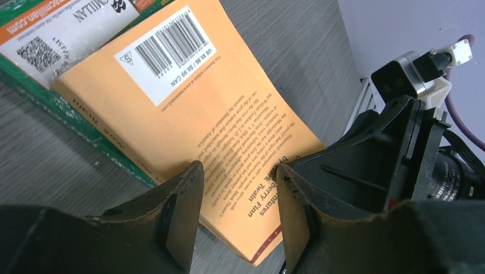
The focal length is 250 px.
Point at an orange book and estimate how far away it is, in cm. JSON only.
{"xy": [174, 91], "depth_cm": 14.1}
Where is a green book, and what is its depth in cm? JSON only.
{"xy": [54, 31], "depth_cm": 11.5}
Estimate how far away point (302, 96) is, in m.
0.327
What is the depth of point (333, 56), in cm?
40.2
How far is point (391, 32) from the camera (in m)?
0.432
